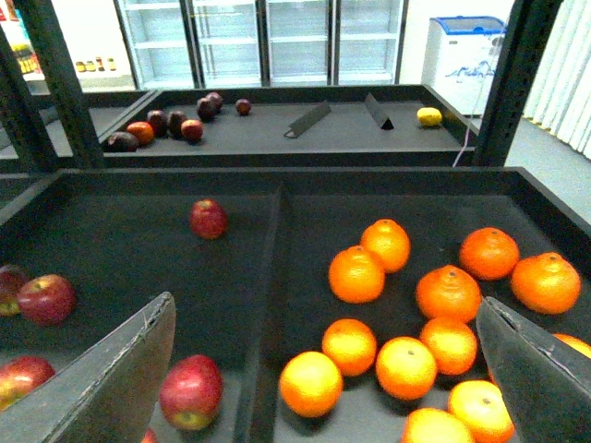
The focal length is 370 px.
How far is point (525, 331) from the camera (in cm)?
8.2
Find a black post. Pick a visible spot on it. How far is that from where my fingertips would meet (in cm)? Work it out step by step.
Where the fingertips would meet: at (324, 308), depth ≈ 10.0 cm
Black post: at (532, 16), depth ≈ 75.3 cm
Forward = object depth - fingertip depth = 75.3 - 10.0 = 65.3 cm
Right of the fingertips ≈ 48.1 cm
Down from the fingertips ≈ -45.7 cm
Straight-line distance = √(forward² + right² + down²) = √(65.3² + 48.1² + (-45.7)²) = 93.1 cm
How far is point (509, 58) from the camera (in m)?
0.825
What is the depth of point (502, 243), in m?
0.643
